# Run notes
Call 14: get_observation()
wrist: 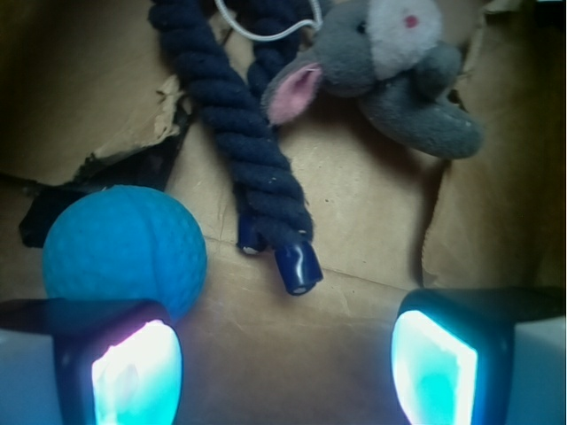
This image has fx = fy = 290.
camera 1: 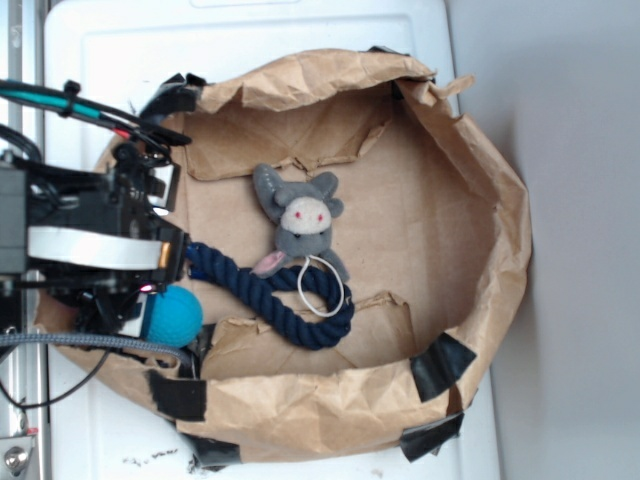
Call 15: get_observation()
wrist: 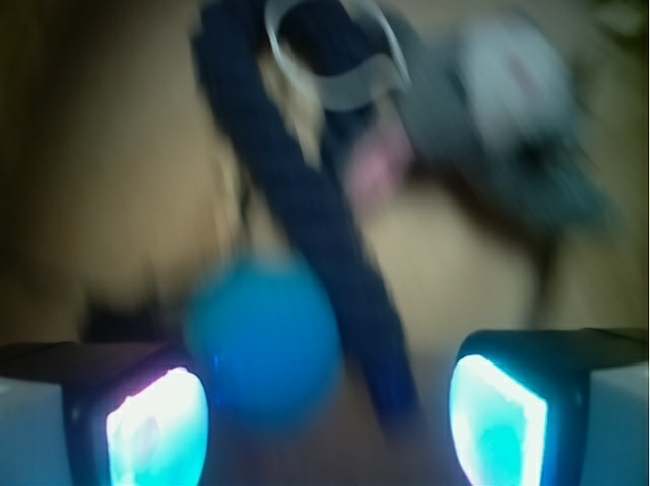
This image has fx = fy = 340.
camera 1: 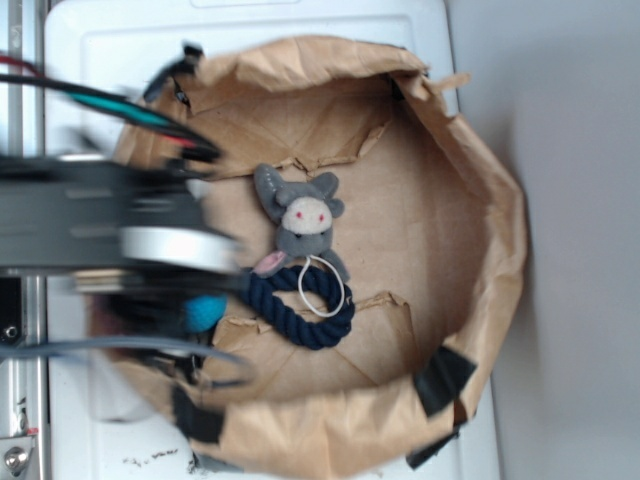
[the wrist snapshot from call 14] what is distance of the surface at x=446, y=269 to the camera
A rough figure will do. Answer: ~4 inches
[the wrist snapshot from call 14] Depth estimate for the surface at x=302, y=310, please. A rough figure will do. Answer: ~4 inches
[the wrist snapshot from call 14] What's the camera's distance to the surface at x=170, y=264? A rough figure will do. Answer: ~3 inches
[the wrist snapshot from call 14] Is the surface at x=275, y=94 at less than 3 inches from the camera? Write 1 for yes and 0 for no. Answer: 0
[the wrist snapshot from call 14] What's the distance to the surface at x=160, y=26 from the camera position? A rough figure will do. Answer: ~4 inches
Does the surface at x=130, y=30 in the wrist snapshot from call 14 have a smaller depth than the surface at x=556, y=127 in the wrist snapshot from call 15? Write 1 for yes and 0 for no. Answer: 0
